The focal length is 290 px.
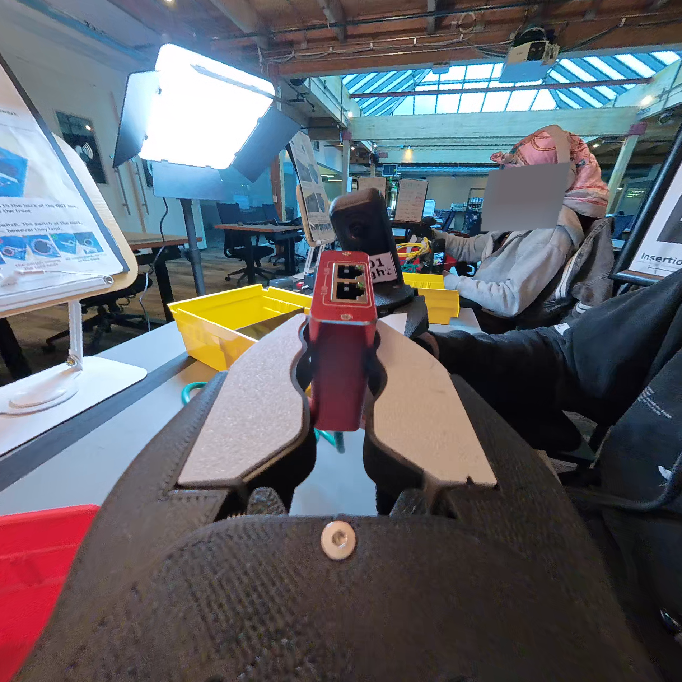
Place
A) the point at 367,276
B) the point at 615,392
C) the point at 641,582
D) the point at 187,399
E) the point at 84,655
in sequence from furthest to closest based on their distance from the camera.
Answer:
the point at 187,399 → the point at 615,392 → the point at 641,582 → the point at 367,276 → the point at 84,655

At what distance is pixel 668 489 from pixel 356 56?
5874mm

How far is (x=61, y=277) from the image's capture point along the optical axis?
387 mm

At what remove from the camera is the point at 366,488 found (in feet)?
1.006

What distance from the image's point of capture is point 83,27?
11.535 ft

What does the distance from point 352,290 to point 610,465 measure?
1.149ft

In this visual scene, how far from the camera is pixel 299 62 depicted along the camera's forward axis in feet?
14.718

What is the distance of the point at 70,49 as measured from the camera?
12.048ft

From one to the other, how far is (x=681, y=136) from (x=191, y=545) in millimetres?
871

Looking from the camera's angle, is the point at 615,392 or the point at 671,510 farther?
the point at 615,392

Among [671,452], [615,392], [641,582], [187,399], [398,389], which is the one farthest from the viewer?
[187,399]

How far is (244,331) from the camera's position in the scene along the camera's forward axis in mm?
493

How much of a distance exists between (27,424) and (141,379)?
0.444ft

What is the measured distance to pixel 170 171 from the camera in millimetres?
680

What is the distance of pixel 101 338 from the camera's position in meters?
2.137

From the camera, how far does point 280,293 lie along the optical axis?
636 mm

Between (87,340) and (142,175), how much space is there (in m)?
4.013

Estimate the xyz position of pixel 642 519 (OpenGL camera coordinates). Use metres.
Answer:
(0.247, -0.146, -0.237)

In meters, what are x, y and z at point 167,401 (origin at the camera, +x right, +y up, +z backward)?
(-0.260, -0.090, -0.429)

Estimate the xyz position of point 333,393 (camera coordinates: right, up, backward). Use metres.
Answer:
(-0.004, -0.022, -0.123)

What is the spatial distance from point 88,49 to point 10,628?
630.5 cm

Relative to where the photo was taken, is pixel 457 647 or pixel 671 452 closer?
pixel 457 647

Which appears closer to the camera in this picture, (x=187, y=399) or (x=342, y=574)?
(x=342, y=574)
